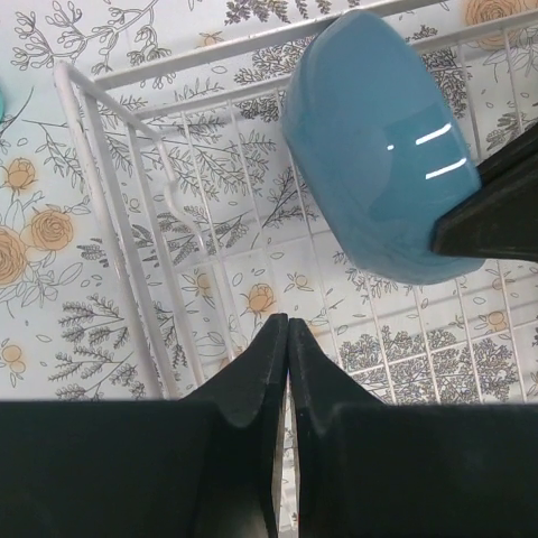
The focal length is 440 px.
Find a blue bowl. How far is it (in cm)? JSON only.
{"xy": [379, 148], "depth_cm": 13.7}
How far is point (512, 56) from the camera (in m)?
0.285
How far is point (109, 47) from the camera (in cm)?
27.1
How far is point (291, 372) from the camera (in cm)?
10.0
